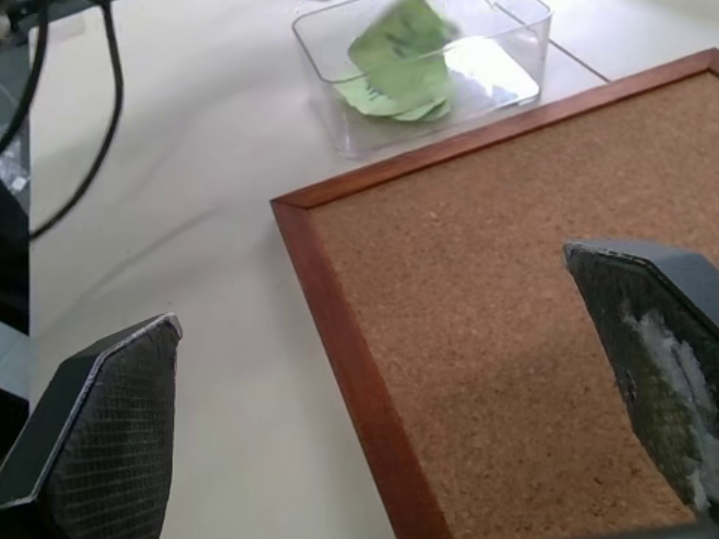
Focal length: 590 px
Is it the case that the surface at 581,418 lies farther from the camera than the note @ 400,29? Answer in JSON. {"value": false}
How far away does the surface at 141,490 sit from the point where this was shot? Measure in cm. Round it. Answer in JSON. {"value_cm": 8}
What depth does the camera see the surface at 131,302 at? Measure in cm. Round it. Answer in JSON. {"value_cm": 30}
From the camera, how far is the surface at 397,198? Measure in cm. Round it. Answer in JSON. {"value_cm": 33}
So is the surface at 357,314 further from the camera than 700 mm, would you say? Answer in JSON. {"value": false}
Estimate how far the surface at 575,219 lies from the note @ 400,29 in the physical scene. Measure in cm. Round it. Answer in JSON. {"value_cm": 16}
